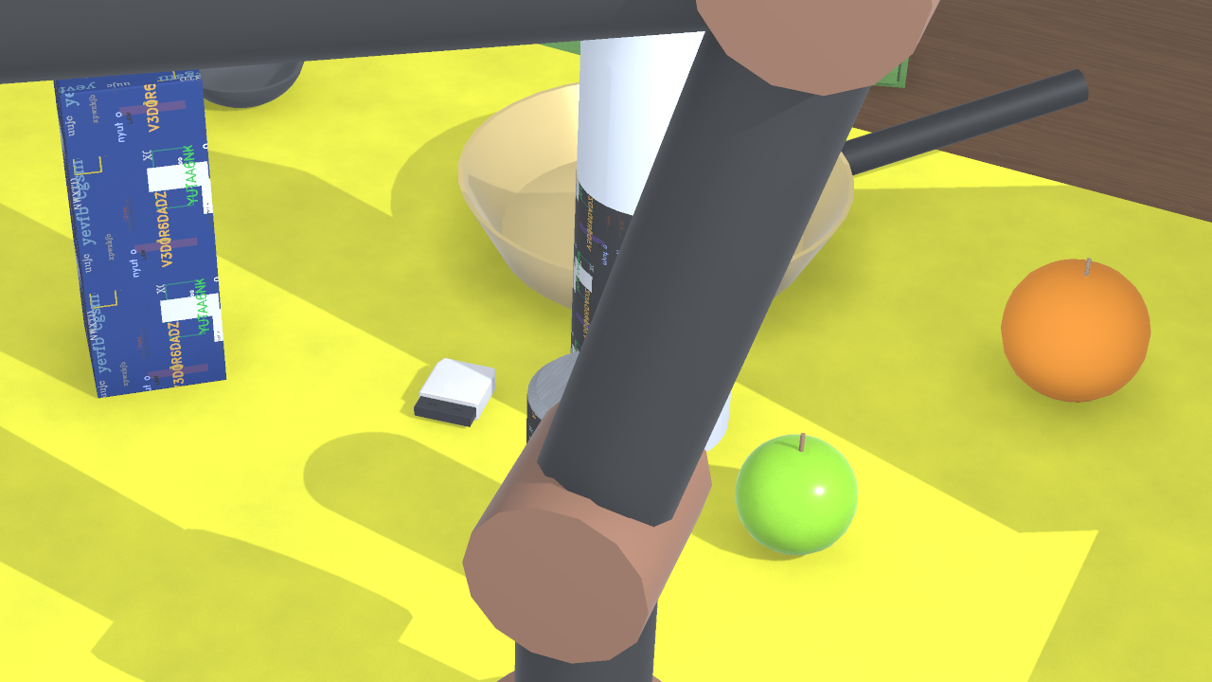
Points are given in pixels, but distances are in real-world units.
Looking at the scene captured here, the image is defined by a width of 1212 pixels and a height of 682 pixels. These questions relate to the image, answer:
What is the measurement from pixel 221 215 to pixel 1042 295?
0.51 metres

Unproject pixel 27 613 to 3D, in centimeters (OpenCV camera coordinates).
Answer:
(-27.9, 13.2, 106.1)

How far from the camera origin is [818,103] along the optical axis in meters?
0.72

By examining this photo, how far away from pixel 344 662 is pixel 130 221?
0.27m

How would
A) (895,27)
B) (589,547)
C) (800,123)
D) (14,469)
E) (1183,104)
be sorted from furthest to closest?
(1183,104), (14,469), (589,547), (800,123), (895,27)

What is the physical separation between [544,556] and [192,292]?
39.7 centimetres

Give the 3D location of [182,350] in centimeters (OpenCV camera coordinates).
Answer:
(-23.1, 0.5, 119.8)

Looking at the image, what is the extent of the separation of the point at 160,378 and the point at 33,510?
0.378 ft

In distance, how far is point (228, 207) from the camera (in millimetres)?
1362

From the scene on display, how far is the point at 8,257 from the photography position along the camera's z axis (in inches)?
51.56

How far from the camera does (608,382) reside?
2.670 ft

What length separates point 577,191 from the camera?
111.4 centimetres

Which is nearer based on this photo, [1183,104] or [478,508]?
[478,508]

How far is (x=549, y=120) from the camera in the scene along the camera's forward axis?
1.41 m

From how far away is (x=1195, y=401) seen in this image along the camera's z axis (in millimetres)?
1234

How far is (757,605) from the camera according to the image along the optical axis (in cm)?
108.3

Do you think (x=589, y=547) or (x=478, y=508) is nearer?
(x=589, y=547)
